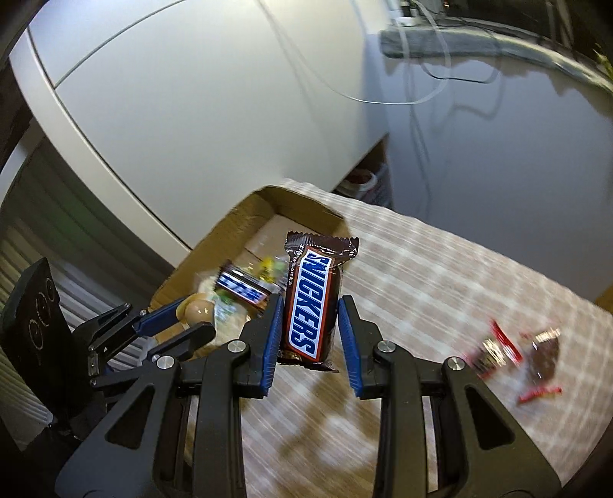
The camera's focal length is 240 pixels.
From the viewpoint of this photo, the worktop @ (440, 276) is 23.3 centimetres away.
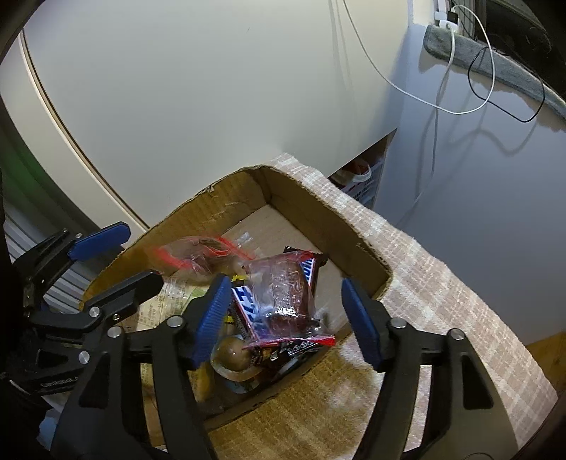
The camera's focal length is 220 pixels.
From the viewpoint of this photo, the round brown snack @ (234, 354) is 14.0 centimetres away.
